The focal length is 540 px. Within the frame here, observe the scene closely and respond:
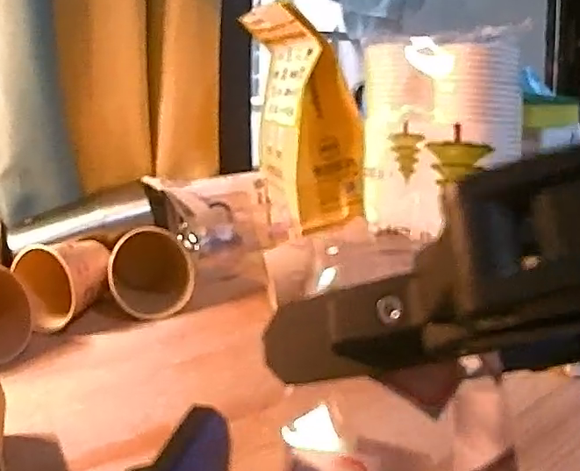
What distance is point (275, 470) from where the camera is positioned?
253 mm

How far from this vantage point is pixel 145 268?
45.7 centimetres

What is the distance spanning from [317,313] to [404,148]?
1.101ft

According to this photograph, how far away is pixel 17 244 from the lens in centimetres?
47.6

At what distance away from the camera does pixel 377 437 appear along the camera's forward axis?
0.100 metres

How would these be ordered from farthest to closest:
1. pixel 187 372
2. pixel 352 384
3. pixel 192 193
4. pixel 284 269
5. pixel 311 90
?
1. pixel 192 193
2. pixel 311 90
3. pixel 284 269
4. pixel 187 372
5. pixel 352 384

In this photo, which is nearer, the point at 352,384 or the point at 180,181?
the point at 352,384

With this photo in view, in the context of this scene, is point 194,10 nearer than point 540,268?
No

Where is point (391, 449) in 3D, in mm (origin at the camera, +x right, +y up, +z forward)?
(19, -41, 97)

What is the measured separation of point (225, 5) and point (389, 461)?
620 millimetres

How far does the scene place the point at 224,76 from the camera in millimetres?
632

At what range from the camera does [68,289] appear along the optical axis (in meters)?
0.432

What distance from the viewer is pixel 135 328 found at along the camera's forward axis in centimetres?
42.1

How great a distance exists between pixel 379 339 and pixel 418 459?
2.5 centimetres

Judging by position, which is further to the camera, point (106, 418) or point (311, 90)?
point (311, 90)

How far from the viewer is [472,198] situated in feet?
0.209

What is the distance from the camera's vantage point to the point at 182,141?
1.948ft

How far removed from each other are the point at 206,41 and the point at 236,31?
0.090 meters

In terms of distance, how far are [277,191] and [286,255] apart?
158mm

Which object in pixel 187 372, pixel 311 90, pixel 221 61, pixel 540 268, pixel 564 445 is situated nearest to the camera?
pixel 540 268

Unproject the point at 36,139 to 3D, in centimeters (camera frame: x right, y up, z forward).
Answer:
(-26.2, 10.0, 50.2)

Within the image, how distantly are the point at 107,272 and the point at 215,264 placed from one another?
119 mm

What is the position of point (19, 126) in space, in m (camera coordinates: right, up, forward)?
(-0.277, 0.111, 0.490)
